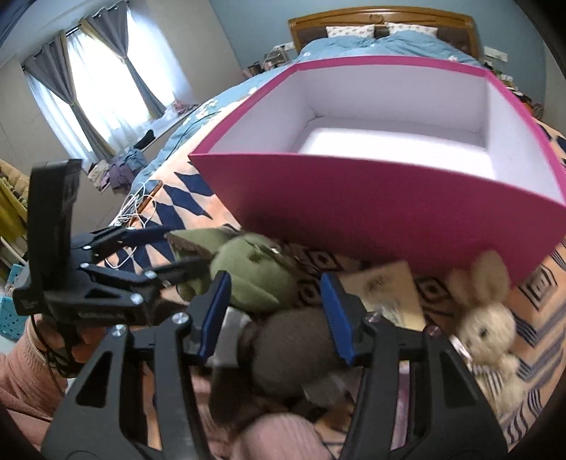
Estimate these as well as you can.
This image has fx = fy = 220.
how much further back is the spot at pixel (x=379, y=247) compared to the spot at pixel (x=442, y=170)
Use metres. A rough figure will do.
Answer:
0.07 m
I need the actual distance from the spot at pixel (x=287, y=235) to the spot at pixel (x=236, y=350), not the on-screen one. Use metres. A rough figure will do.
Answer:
0.12 m
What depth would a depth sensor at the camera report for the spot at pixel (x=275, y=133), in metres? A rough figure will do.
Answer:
0.26 m
